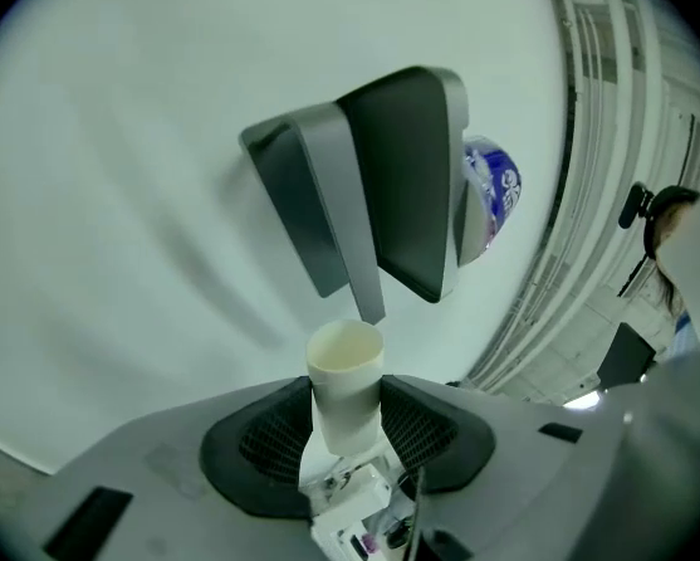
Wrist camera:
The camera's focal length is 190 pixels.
Distance to the spot at pixel [219, 293] exceeds distance to the spot at pixel [419, 452] by how much in cm? 7.2cm
What's the range from the camera to the spot at pixel [446, 222] in cm? 10.6cm
Camera-to-spot at pixel [357, 121] range in cm? 11.6cm
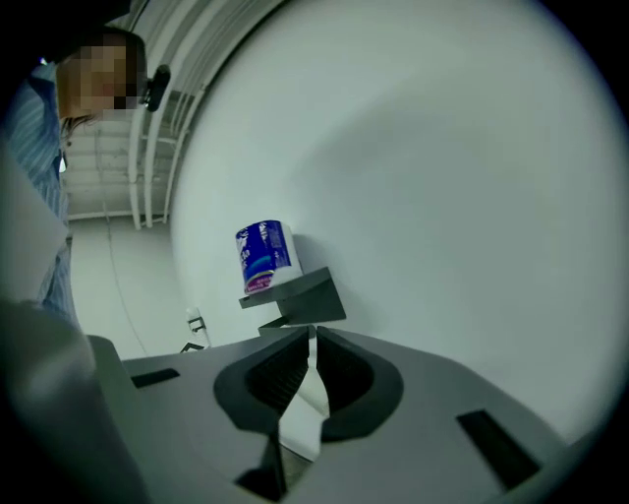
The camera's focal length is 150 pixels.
What's the range from the camera to the spot at pixel [187, 236] in cm? 88.4cm
Camera-to-spot at pixel [436, 255] range in cm? 15.6cm
